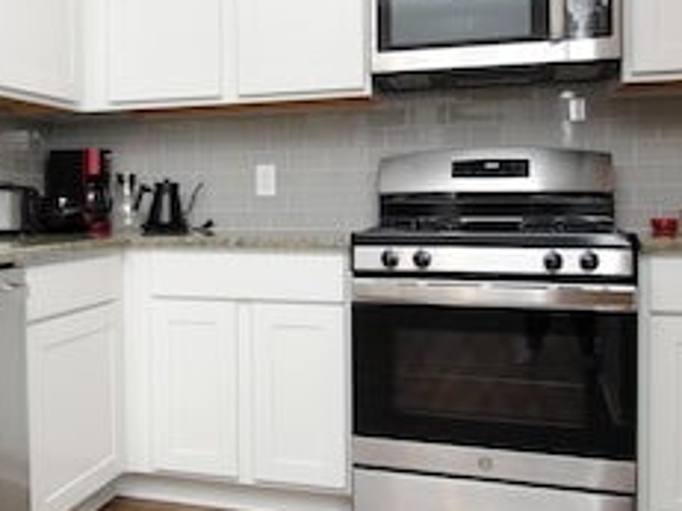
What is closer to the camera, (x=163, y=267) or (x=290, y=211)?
(x=163, y=267)

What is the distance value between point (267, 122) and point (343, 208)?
46 cm

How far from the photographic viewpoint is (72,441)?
8.13ft

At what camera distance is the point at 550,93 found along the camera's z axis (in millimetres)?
3123

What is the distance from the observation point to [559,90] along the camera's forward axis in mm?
3118

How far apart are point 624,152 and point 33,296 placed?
2.03m

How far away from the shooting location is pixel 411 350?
2.64m

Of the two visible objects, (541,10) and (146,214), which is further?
(146,214)

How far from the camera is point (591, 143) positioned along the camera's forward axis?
3.12 meters

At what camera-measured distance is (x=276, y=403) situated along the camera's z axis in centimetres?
277

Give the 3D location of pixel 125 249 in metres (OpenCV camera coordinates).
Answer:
(-0.74, -0.02, 2.78)

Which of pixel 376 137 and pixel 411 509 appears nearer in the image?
pixel 411 509

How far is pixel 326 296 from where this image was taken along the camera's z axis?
2725 mm

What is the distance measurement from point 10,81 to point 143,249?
0.71 metres

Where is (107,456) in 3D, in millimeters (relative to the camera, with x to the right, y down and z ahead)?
(-768, 653, 2698)

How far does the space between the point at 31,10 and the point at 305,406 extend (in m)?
1.58

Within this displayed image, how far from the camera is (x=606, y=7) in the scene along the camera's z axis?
2.74 m

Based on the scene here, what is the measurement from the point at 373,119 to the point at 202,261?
3.03 ft

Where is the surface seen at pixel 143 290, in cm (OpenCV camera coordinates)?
(-68, 12, 282)

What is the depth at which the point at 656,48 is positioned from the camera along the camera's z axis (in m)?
2.77

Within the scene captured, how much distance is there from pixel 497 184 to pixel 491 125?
0.26m
